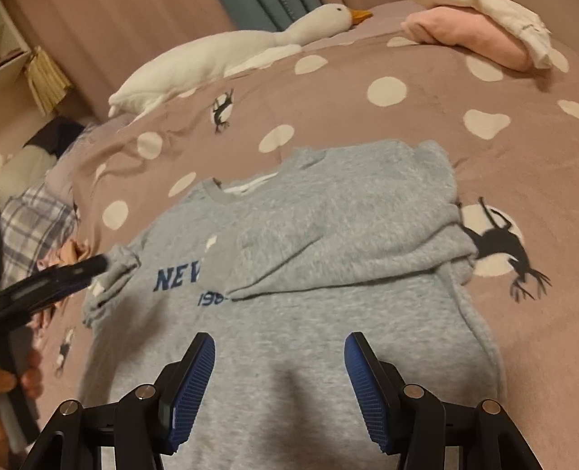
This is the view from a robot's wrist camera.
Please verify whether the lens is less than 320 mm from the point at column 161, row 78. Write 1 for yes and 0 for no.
0

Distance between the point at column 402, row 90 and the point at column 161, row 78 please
581 mm

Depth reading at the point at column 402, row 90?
369 mm

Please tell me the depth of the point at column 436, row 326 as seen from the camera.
141 mm

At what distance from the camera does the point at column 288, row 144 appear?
413 mm

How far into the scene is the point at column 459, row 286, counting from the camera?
146 mm

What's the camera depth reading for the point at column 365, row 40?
479 mm

